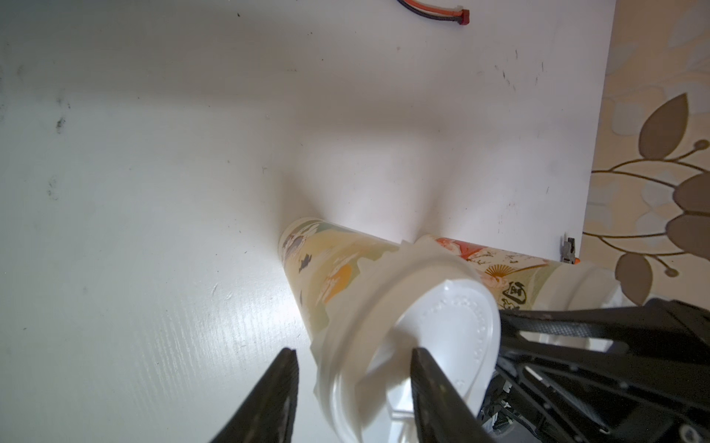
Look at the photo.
I need to move sideways to line up with the green-beige cup at <510, 276>, and the move is 13.3 centimeters right.
The forward distance from the fingertips along the tool axis to the green-beige cup at <510, 276> is 10.6 centimeters.
